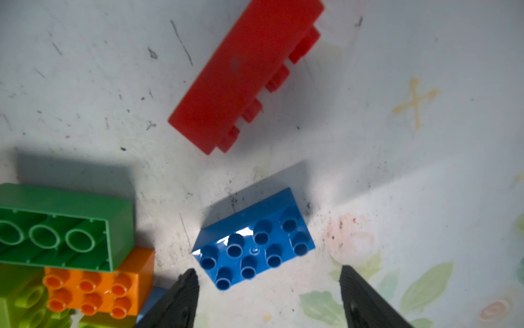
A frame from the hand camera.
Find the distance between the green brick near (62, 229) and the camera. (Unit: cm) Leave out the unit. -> 9
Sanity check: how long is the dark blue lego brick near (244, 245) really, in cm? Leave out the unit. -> 6
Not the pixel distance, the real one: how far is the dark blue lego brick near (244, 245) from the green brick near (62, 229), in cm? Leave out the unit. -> 9
